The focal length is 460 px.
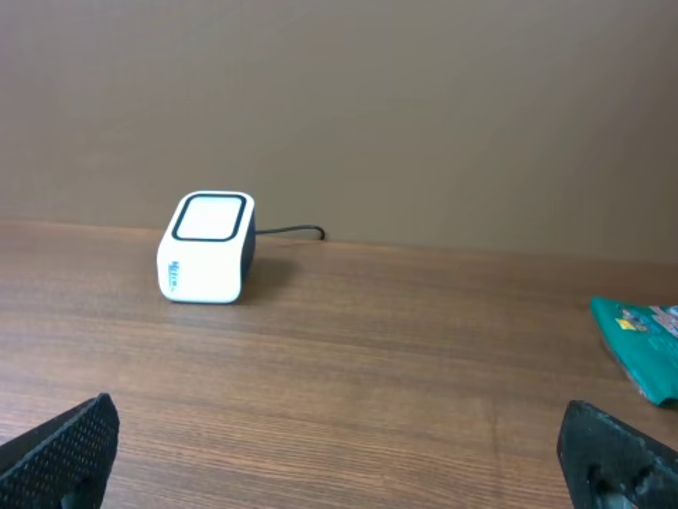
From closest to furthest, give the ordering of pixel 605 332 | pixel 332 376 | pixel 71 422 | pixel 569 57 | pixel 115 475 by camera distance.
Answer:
pixel 71 422 < pixel 115 475 < pixel 332 376 < pixel 605 332 < pixel 569 57

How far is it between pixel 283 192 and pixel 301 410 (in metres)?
0.345

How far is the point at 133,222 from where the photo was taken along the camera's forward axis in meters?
0.682

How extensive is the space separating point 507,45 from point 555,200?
0.645ft

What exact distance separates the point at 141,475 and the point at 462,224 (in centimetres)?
46.4

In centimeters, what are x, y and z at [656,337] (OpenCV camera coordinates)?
(28.2, 7.4, 40.4)

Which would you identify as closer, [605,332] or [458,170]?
[605,332]

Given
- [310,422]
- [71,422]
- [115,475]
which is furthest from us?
[310,422]

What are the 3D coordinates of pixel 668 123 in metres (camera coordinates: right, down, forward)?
(0.377, -0.149, 0.519)

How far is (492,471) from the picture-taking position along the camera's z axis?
0.303 meters

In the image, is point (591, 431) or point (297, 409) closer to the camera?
point (591, 431)

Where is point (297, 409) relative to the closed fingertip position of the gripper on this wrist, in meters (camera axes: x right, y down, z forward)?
(-0.032, 0.085, 0.259)

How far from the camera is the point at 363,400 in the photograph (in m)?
0.362

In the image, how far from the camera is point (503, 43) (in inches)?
20.01

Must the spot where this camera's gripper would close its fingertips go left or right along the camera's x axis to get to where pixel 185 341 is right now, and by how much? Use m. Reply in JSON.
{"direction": "left", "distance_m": 0.144}

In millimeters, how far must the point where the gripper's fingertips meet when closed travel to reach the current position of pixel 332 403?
276

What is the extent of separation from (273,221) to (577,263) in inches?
15.99

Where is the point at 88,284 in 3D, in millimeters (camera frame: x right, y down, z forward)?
(-289, 35, 526)

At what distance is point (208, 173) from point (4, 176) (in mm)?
326

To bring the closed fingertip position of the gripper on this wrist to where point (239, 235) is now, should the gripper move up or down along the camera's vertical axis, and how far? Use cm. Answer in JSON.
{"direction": "up", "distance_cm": 5.5}

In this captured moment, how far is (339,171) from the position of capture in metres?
0.602

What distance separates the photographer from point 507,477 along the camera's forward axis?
30.0 cm

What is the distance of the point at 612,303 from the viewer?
0.461 metres

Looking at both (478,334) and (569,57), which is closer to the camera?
(478,334)

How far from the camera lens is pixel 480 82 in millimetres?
530

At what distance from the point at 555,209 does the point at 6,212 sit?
0.806 m

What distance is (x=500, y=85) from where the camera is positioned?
20.78 inches
